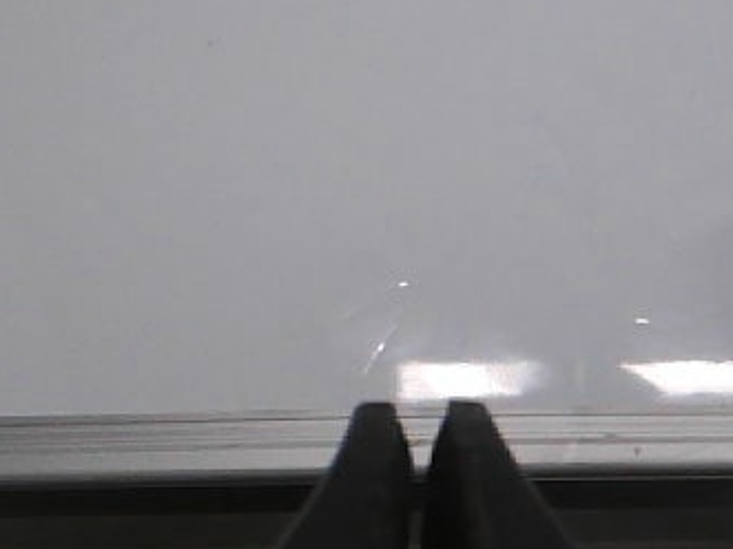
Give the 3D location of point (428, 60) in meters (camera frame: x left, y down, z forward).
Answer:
(-0.020, -0.070, 0.354)

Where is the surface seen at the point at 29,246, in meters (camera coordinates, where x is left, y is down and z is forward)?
(0.102, -0.009, 0.339)

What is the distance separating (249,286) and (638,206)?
126 millimetres

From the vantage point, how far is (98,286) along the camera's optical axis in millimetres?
338

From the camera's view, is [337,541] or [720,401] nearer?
[337,541]

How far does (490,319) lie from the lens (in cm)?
33.9

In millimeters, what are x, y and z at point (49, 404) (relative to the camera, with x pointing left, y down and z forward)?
(92, 37, 331)

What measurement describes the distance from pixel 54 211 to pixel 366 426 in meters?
0.253

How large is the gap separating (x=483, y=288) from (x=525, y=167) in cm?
4.2

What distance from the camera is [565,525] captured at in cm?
34.2

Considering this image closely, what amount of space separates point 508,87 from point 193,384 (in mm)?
137

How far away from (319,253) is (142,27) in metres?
0.095

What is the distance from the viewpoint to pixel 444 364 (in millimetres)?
336

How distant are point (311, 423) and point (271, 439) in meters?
0.012

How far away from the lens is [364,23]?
0.356 m

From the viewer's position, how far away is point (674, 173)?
0.348 meters

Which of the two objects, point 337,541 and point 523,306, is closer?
point 337,541

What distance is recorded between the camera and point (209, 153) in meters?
0.346

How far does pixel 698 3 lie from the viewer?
36.0 cm

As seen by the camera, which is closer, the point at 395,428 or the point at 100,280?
the point at 395,428

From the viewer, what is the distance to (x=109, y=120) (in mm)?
348
